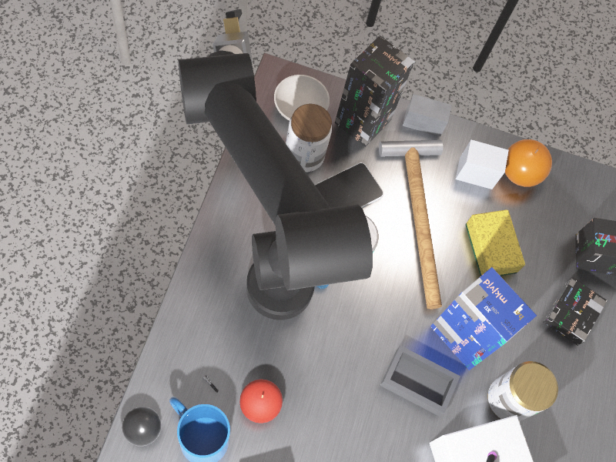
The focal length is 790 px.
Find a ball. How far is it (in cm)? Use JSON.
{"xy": [142, 426], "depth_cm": 114.0}
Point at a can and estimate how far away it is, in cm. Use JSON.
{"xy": [523, 391], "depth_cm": 116.5}
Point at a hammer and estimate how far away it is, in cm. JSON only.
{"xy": [419, 207], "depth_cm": 135.7}
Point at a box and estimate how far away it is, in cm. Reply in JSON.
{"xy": [373, 90], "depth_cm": 127.1}
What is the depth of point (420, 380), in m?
1.264
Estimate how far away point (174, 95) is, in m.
2.436
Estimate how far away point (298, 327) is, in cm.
127.9
